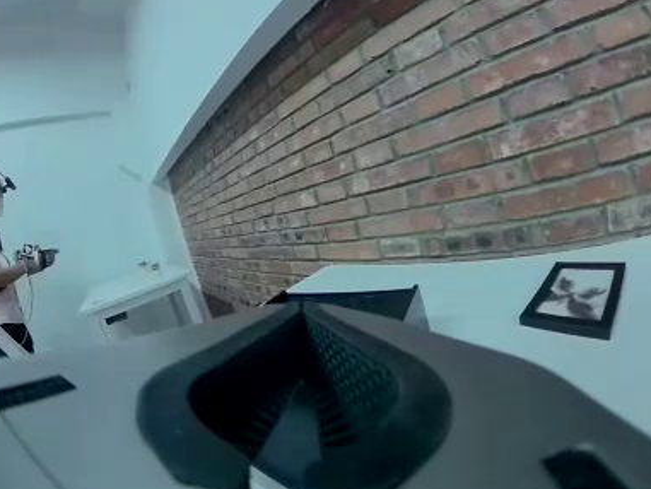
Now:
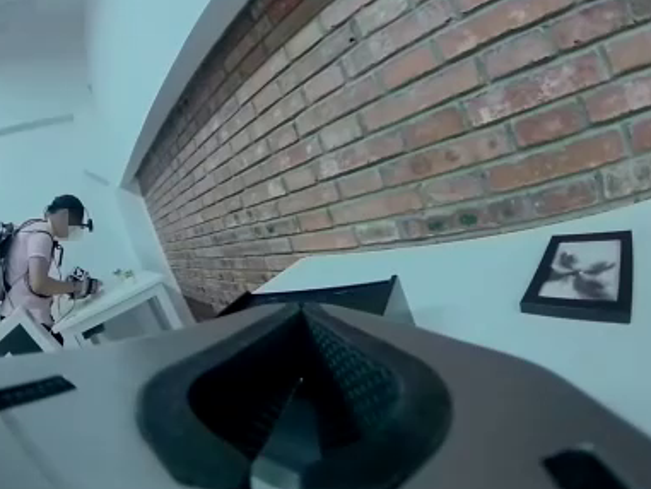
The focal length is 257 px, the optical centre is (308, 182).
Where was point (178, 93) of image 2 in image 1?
[220, 102]
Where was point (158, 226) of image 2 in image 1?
[185, 224]
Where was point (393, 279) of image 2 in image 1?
[415, 288]
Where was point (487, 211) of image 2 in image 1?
[502, 235]
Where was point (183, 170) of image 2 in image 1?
[217, 173]
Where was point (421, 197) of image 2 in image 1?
[442, 218]
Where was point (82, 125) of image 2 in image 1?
[119, 122]
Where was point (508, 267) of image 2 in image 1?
[512, 286]
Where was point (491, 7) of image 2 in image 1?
[518, 52]
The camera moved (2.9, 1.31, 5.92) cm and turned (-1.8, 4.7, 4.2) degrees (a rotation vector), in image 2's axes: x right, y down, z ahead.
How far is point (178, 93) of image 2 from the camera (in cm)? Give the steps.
Match in image 1: (220, 102)
Lens distortion: too large to triangulate
Depth: about 88.3 cm
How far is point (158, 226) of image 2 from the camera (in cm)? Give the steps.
Match in image 1: (185, 224)
Lens distortion: too large to triangulate
Depth: about 172.0 cm
